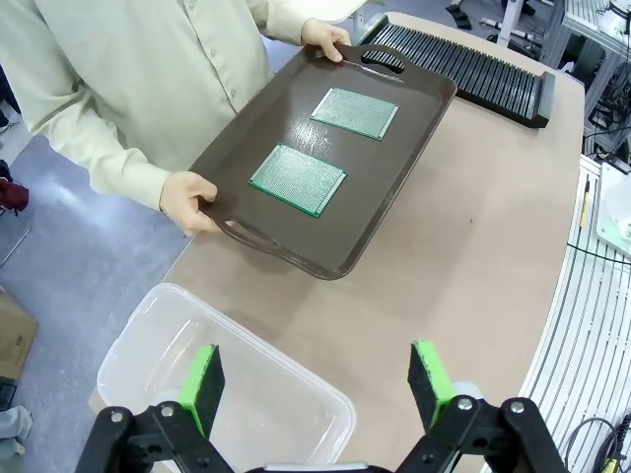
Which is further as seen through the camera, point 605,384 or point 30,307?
point 30,307

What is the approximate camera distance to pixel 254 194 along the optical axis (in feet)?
1.605

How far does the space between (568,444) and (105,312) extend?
1.821 m

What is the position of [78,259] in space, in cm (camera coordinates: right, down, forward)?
(-129.6, 10.3, 163.3)

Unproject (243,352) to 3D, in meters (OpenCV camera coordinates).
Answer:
(-0.110, 0.167, 0.508)

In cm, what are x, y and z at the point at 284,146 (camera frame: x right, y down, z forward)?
(-4.8, -14.0, 51.3)

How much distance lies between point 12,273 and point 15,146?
46.15 inches

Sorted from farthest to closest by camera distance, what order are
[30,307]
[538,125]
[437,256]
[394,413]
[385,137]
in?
1. [30,307]
2. [538,125]
3. [437,256]
4. [385,137]
5. [394,413]

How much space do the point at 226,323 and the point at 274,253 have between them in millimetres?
110

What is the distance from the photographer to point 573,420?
50.6 cm

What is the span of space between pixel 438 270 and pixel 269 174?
0.294 metres

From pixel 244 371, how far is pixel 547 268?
519mm

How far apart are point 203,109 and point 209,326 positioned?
14.06 inches

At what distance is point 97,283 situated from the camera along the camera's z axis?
1.561 metres

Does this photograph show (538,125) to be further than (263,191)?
Yes

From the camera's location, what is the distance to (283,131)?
0.529 meters

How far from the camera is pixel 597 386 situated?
524mm

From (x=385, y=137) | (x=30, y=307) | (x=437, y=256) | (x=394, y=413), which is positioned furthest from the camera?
(x=30, y=307)

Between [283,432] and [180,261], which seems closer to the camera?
[283,432]

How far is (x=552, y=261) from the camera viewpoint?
1.693 feet

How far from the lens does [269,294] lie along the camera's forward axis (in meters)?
0.545

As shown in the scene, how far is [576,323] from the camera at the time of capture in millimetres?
591

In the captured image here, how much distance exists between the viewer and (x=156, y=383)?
49.9 centimetres
